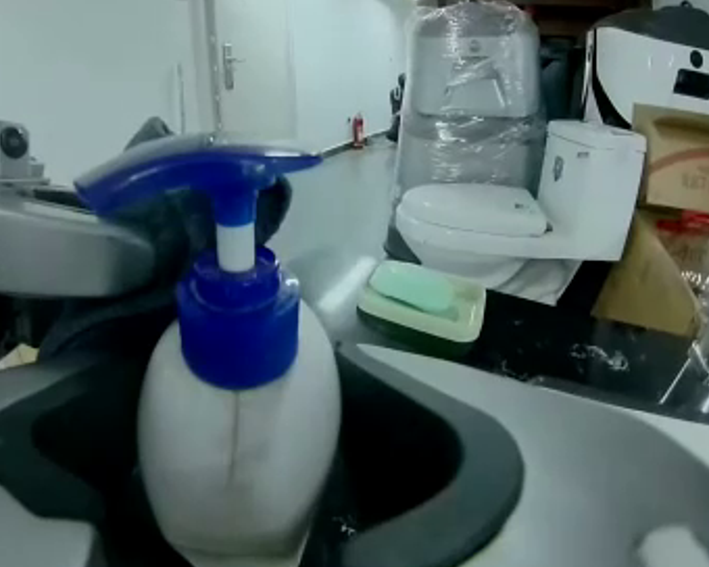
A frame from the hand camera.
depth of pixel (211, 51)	1496 mm.
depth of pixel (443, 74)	1038 mm.
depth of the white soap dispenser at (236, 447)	72 mm.
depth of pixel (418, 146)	1220 mm.
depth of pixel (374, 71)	3643 mm.
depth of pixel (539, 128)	1057 mm.
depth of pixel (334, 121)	3121 mm.
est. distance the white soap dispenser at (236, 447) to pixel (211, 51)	2230 mm.
